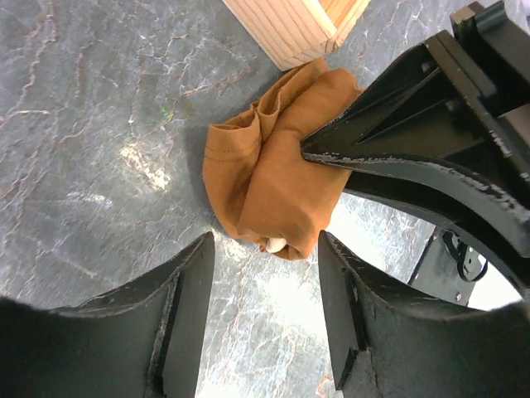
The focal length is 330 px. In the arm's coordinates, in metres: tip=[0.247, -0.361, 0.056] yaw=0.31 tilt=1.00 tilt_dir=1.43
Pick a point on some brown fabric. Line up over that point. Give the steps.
Brown fabric: pixel (267, 194)
Where the gripper would land: (238, 235)
Error right in the image ≈ 0.010 m
Error up in the image ≈ 0.022 m
Image right, in the arm's axes = (cos(yaw), sin(yaw)) = (cos(0.31), sin(0.31)) = (0.952, 0.305)
Image up, in the arm's axes = (-sin(yaw), cos(yaw)) = (-0.305, 0.952)
Move = error right × image right + error up × image up = 0.010 × (0.952, 0.305) + 0.022 × (-0.305, 0.952) = (0.003, 0.024) m
New position = tip + move = (0.247, -0.361) + (0.003, 0.024) = (0.250, -0.337) m
Length of the move = √(0.003² + 0.024²) = 0.024 m
Already lined up (within 0.02 m)? 0.024 ≥ 0.02, so no
